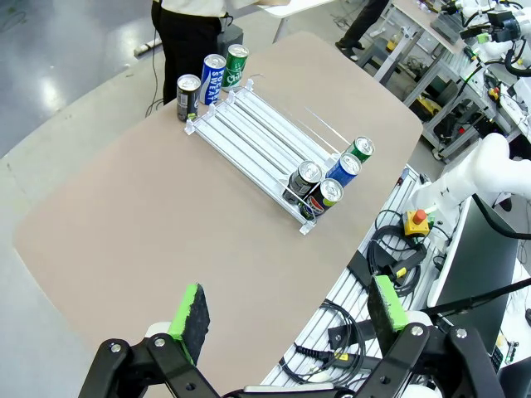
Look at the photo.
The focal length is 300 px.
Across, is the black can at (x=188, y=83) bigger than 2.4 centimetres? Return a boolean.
True
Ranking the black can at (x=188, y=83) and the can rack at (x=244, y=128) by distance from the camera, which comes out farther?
The can rack.
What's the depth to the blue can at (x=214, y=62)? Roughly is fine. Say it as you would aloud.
Sixty-five centimetres.
